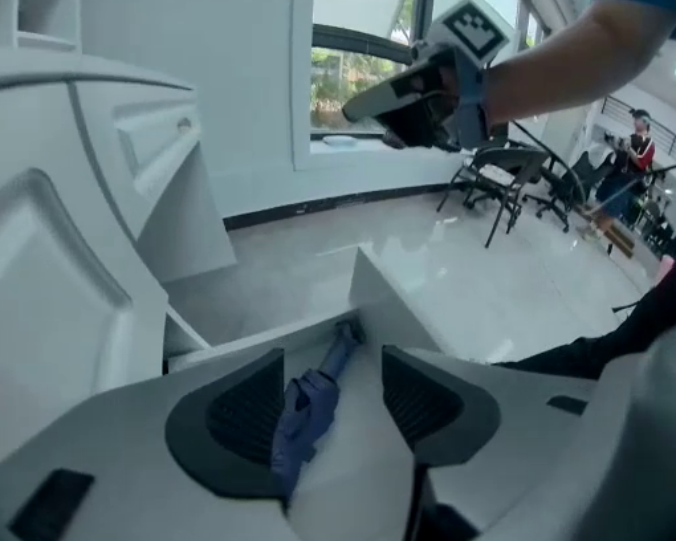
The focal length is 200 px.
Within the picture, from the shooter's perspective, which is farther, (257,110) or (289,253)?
(289,253)

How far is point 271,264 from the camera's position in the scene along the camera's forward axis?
111.8 centimetres

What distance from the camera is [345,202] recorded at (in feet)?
4.928

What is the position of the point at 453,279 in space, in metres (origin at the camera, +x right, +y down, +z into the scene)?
(0.723, 0.063, 1.160)

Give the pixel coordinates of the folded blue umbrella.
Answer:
(306,411)

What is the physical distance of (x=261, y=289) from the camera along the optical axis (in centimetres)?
101.3

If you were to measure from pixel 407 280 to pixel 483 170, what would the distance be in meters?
1.023

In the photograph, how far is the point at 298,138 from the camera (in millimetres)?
1003

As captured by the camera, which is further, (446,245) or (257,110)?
(446,245)

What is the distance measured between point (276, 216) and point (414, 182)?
4.063ft

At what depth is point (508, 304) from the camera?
1066mm

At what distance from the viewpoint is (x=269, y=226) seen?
1.320 meters

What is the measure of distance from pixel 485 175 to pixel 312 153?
1212 mm

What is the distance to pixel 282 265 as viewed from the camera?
112.2cm

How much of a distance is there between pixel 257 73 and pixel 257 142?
1.183 feet

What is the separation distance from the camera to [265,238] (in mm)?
1244

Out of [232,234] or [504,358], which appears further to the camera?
[232,234]

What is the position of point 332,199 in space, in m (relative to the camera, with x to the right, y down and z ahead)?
(-0.045, -0.530, 1.441)
